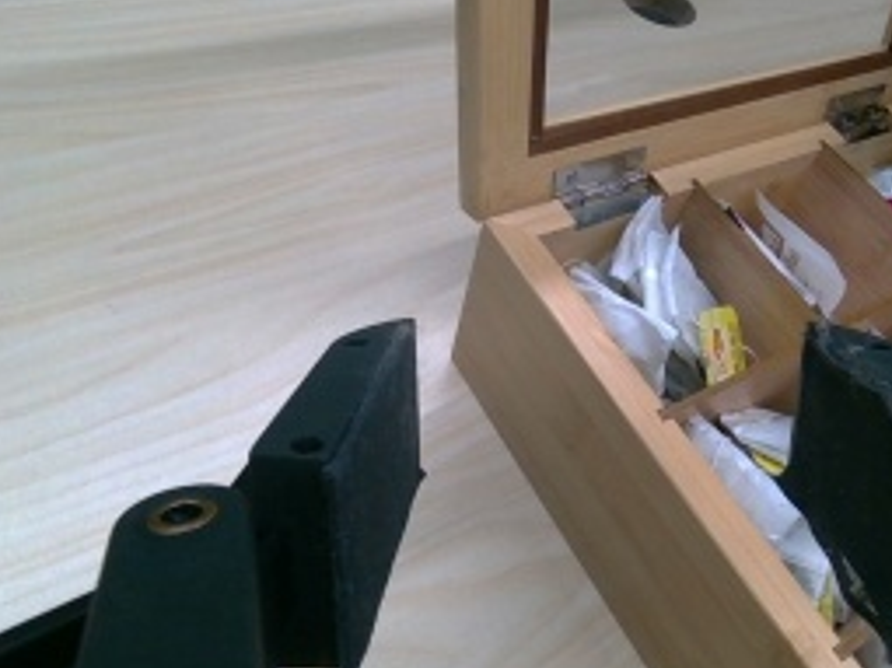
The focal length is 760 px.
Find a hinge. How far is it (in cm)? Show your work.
Location: (599, 183)
Edge pixels: (598, 162), (611, 216)
Apparent span = √((611 − 598)² + (216 − 162)²) = 56 px
True span ≈ 1.8 cm
Depth = focal length × true span ÷ apparent span = 760 × 1.8 ÷ 56 = 24.4 cm
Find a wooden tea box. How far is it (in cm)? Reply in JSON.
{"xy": [666, 113], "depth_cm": 25.7}
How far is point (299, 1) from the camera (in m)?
0.398
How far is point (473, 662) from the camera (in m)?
0.226
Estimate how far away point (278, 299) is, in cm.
28.5
